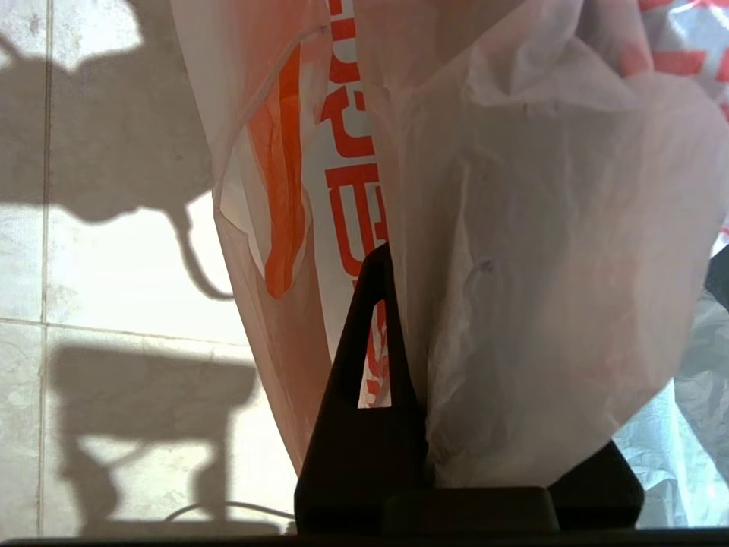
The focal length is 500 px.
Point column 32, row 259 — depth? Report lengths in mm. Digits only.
337
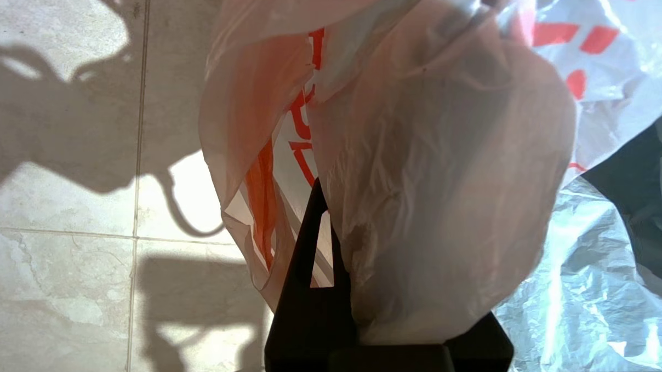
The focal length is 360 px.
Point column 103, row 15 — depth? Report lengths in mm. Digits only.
256
